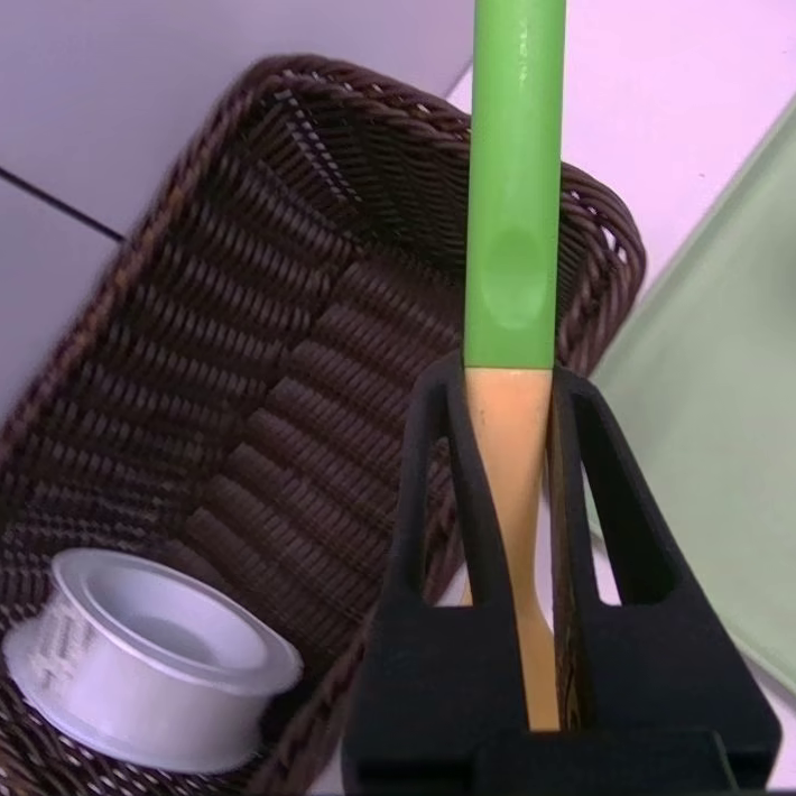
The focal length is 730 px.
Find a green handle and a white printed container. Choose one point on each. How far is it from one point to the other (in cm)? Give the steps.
Green handle: pixel (512, 250), depth ≈ 12.2 cm
White printed container: pixel (148, 665), depth ≈ 24.5 cm
Gap across the image ≈ 16.2 cm
Depth gap = 24.5 − 12.2 = 12.3 cm
Distance = √(gap across the image² + depth gap²) = √(16.2² + 12.3²) = 20.3 cm
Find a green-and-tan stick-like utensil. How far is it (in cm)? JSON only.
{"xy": [527, 160], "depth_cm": 12.0}
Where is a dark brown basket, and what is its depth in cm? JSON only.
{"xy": [193, 450], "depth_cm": 36.4}
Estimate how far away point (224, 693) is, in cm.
25.8
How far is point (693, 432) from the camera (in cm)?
29.6
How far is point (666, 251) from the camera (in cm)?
32.2
